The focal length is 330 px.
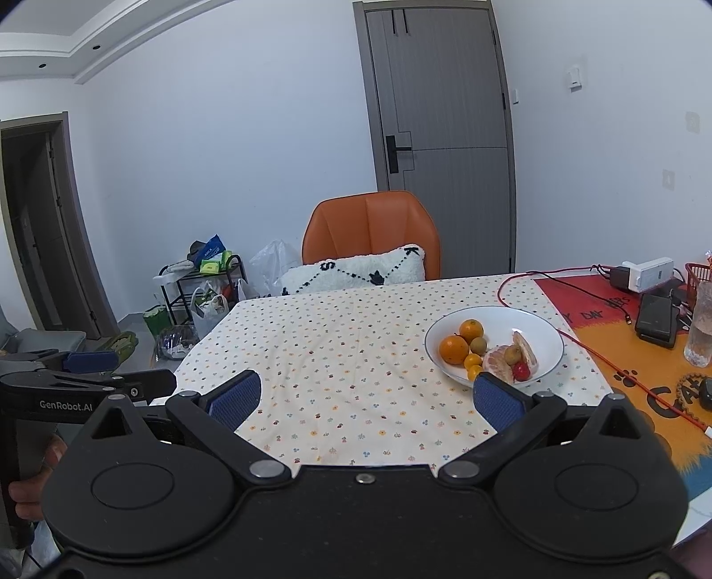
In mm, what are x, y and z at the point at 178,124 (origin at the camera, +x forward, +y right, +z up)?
(1833, -1305, 1182)

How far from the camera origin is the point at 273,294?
77.65 inches

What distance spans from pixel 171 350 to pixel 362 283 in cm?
155.6

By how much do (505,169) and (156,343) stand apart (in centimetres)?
260.2

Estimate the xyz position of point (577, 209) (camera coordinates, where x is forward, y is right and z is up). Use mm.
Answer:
(1182, 909, 363)

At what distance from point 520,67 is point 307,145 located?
1.366 meters

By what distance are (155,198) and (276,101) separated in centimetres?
115.5

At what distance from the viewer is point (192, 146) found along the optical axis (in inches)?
74.82

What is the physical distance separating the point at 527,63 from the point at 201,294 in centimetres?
242.1

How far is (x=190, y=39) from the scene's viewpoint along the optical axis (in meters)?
1.560

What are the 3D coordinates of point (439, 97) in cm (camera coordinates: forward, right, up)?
(171.3, 44.8, 118.4)

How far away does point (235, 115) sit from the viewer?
5.961 feet

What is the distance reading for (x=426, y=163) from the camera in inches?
74.52

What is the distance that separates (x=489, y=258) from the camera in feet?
6.934

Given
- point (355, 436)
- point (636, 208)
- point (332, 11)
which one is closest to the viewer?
point (355, 436)

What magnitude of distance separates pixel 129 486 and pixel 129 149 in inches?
110.35

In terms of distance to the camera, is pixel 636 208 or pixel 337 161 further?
pixel 337 161

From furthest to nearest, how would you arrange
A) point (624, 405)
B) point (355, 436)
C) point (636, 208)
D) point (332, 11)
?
1. point (332, 11)
2. point (636, 208)
3. point (355, 436)
4. point (624, 405)

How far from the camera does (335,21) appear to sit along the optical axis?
154.2 cm

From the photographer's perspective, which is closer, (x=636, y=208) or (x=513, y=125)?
(x=636, y=208)

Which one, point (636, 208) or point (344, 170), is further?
point (344, 170)

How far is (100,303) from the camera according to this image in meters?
2.218

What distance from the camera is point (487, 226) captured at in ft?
6.651
